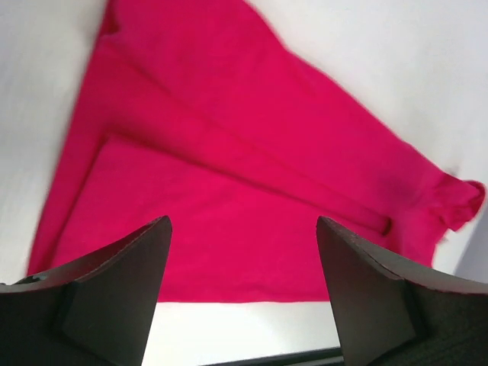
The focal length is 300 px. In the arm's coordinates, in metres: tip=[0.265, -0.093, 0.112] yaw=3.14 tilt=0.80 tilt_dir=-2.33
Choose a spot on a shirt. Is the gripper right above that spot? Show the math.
Shirt: at (229, 174)
Spot straight below the gripper: (167, 178)
Gap right in the picture ≈ 0.053 m
Gap up in the picture ≈ -0.007 m
Picture right, in the arm's axes = (cos(yaw), sin(yaw)) = (cos(3.14), sin(3.14)) = (-1.000, 0.002)
Picture up, in the arm's axes = (-sin(yaw), cos(yaw)) = (-0.002, -1.000)
Move = gap right · picture right + gap up · picture up = 0.053 · (-1.000, 0.002) + (-0.007) · (-0.002, -1.000) = (-0.053, 0.007) m
Goal = tip + move = (0.265, -0.093) + (-0.053, 0.007) = (0.212, -0.086) m
Length of the move = √((-0.053)² + 0.007²) = 0.053 m
Lined up (within 0.02 m)? 0.053 ≥ 0.02, so no
